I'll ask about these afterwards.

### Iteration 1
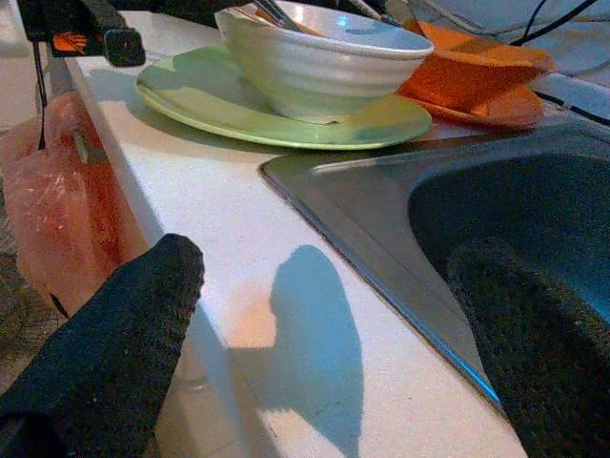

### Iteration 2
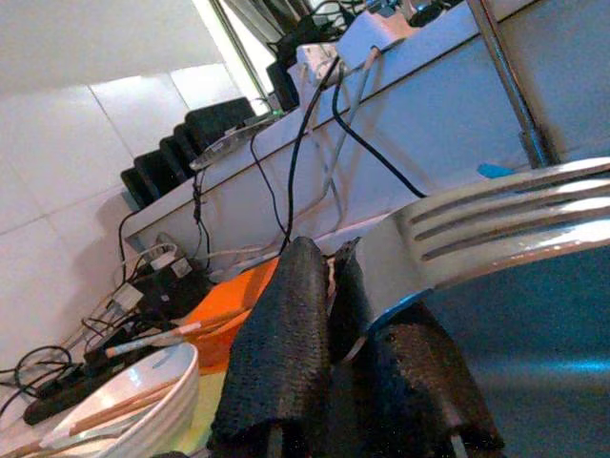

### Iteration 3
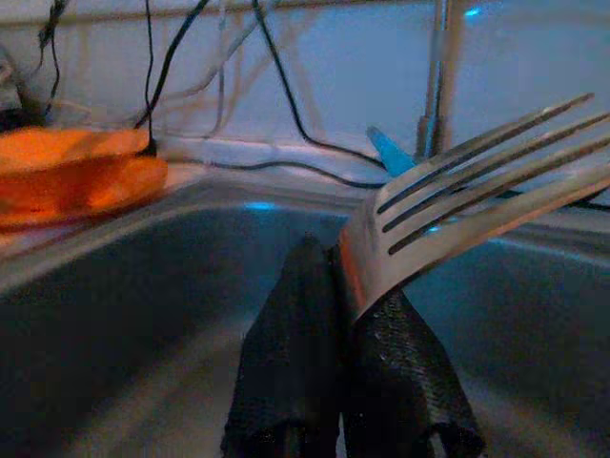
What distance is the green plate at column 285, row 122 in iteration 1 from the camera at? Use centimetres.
Around 27 centimeters.
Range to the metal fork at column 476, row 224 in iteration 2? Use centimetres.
7 centimeters or so.
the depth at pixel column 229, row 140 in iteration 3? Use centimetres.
I'd say 52 centimeters.
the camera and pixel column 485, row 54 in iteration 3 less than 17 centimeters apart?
No.
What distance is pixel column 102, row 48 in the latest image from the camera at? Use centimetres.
Roughly 54 centimeters from the viewpoint.
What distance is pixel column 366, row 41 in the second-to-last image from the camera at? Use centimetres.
I'd say 43 centimeters.
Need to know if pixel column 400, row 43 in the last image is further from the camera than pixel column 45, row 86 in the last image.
No.
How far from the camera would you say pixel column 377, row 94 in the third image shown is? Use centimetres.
About 40 centimeters.
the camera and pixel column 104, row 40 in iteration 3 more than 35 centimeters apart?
Yes.
